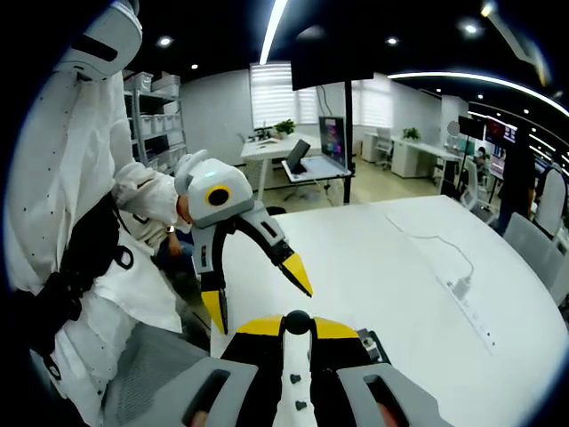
- camera to the spot at (204, 76) longer than camera to the spot at (369, 155)?
= No.
- camera to the spot at (142, 282) longer than camera to the rubber stopper at (297, 321)?
= Yes.
- camera to the spot at (422, 185) longer than camera to the spot at (266, 162)?
= Yes.
- distance camera the spot at (367, 168)
Use metres. Leave out the unit.
= 3.86
